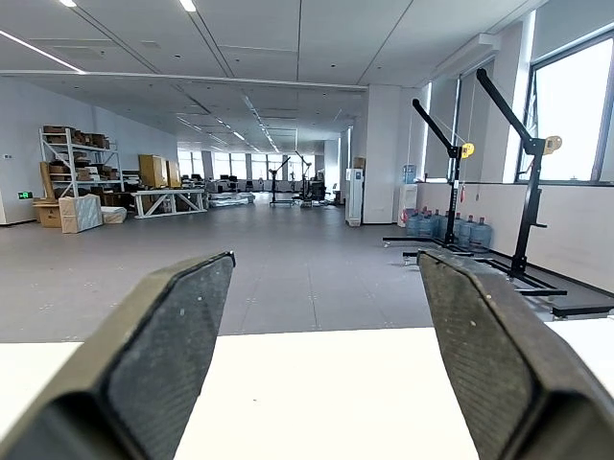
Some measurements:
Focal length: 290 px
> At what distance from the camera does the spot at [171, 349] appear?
6.4 cm
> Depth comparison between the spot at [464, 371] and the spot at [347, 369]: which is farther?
the spot at [347, 369]
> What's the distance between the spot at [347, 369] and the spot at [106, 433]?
33.6 cm
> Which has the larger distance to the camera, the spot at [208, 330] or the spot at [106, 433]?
the spot at [208, 330]
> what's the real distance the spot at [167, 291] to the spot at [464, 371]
7.3 cm
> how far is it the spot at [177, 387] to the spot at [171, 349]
1.0 cm
